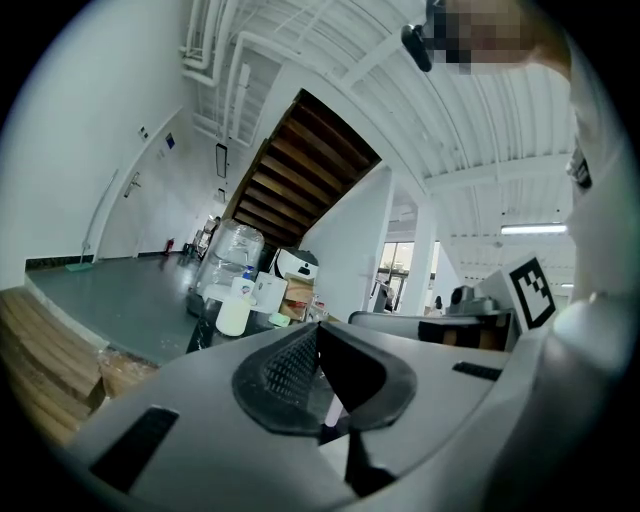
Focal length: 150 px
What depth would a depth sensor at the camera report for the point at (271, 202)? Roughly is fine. 2.2 m
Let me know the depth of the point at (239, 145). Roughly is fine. 2.2 m
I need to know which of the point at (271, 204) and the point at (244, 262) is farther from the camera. The point at (271, 204)
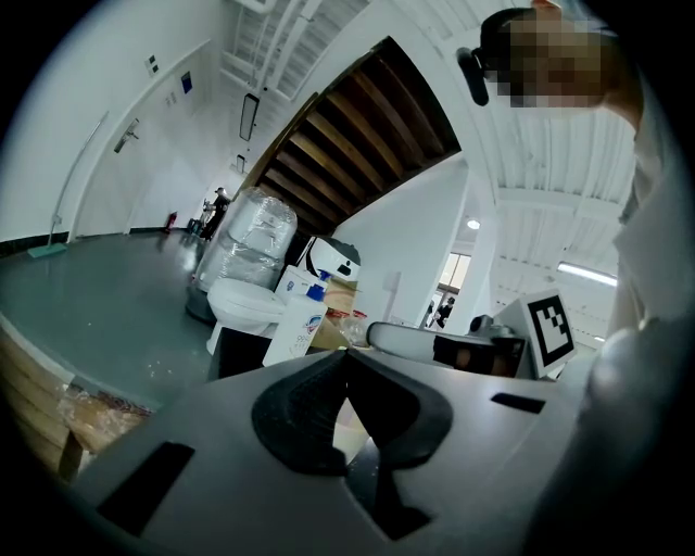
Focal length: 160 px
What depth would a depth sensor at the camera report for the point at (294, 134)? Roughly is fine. 1.3 m
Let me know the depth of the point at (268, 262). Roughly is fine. 1.2 m
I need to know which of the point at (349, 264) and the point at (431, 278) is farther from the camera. The point at (349, 264)
